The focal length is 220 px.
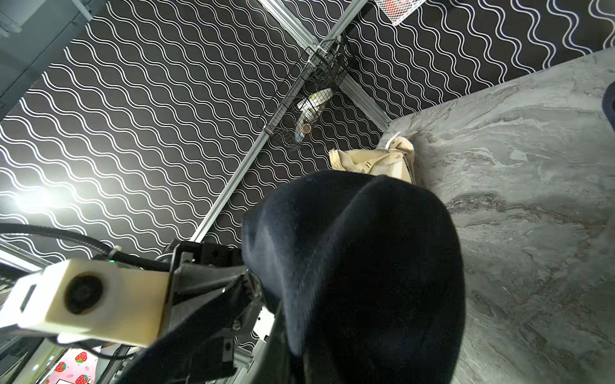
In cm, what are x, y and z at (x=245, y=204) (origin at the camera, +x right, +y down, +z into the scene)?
(-19.3, 5.4, 78.1)

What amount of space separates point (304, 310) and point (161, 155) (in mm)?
766

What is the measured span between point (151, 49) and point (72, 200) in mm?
476

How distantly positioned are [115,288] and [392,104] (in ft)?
3.165

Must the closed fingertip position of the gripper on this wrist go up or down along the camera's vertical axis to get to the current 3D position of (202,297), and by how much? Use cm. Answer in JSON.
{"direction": "down", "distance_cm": 2.5}

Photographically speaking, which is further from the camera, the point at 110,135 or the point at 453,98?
the point at 453,98

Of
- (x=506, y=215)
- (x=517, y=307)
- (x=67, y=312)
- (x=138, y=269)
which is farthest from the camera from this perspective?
(x=506, y=215)

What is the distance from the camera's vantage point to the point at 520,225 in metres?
0.355

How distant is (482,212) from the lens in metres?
0.414

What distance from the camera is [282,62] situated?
0.809m

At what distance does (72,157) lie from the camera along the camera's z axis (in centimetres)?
60.8

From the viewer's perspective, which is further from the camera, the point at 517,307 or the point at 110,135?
the point at 110,135

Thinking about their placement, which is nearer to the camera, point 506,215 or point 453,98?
point 506,215

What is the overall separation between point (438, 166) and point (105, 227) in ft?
3.136

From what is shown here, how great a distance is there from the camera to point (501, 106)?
512 millimetres

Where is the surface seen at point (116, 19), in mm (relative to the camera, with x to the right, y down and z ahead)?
(-532, -462, 628)

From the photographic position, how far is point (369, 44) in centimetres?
72.2

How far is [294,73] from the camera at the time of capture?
82.8 centimetres

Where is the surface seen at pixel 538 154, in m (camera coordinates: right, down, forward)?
(0.440, -0.057, 0.392)

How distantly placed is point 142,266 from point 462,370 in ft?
1.444

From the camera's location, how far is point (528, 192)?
370mm

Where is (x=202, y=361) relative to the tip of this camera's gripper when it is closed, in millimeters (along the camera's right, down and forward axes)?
(-69, 66, 59)

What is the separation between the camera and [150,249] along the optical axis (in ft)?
2.224

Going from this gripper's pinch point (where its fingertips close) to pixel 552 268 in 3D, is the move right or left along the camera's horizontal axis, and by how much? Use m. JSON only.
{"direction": "right", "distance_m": 0.355}

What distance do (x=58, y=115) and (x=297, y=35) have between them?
0.780 m

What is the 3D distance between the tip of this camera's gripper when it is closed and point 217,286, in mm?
99

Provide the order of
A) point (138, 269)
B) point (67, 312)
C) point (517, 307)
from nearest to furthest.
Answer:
point (67, 312) < point (138, 269) < point (517, 307)
